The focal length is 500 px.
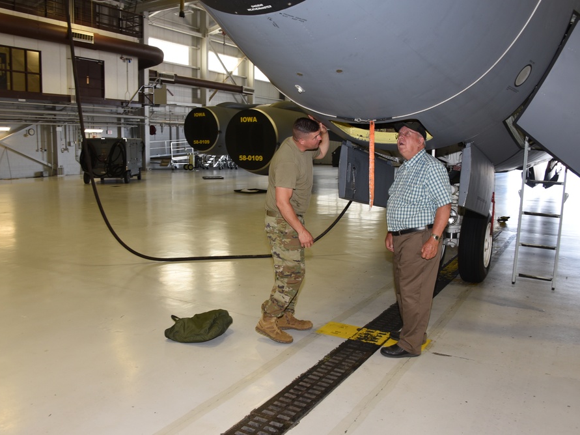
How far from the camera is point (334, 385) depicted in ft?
9.34

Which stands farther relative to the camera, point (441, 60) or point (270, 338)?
point (270, 338)

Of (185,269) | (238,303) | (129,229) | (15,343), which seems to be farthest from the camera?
(129,229)

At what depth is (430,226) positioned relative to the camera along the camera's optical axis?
324 cm

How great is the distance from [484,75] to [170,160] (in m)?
21.8

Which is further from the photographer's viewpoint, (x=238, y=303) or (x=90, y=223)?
(x=90, y=223)

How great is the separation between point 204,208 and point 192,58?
18.3 m

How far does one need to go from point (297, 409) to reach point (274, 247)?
1210mm

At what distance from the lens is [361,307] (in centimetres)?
434

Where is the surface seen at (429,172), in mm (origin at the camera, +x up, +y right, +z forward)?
(283, 871, 3137)

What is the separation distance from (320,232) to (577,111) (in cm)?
485

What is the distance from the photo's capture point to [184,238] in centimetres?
716

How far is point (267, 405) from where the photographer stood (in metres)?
2.61

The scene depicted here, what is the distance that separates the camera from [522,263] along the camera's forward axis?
6102 millimetres

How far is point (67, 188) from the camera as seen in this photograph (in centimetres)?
1403

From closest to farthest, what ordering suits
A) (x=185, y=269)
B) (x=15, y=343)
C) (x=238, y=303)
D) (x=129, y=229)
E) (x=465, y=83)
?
(x=465, y=83) → (x=15, y=343) → (x=238, y=303) → (x=185, y=269) → (x=129, y=229)

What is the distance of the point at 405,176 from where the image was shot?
10.6ft

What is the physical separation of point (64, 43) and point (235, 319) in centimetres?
1755

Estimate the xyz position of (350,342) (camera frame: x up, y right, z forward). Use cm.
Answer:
(-88, 43, 353)

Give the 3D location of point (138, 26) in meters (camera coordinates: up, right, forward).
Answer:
(8.09, -6.42, 21.10)

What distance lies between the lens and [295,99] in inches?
124

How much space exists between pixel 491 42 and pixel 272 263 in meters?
3.66

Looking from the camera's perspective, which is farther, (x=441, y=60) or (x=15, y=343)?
(x=15, y=343)
